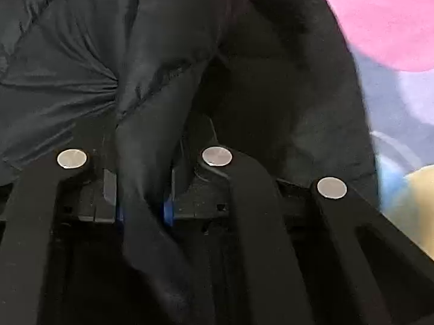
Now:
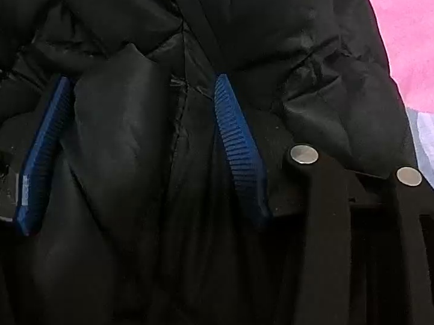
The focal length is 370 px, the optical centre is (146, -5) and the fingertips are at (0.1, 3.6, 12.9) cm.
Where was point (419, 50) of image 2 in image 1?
[402, 34]
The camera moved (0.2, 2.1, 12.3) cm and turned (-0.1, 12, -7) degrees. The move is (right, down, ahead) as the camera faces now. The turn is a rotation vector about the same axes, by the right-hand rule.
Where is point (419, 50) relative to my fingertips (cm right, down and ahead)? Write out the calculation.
In image 1: (402, 34)
Lens distortion: significant, but it mostly cancels in the depth
With the camera's turn undone = (402, 34) rotated by (0.1, -12, 7) degrees = (295, 52)
Parallax in x = 295 - 419 = -124 px
Pixels from centre = 295 - 146 = 149 px
Depth = (focal length × move right - pixels from centre × move ahead) / parallax = (370 × 0.2 - 149 × 12.3) / (-124) = (74 - 1832.7) / (-124) = -1758.7 / (-124) = 14.2 cm
Right of the camera ≈ 13.2 cm
Down from the camera ≈ 2.7 cm
From the fingertips = (right, down, depth) - fingertips = (13.2, 2.7, 14.2) - (0.1, 3.6, 12.9) = (13.1, -0.9, 1.3) cm
Is that point where the fingertips would close? no
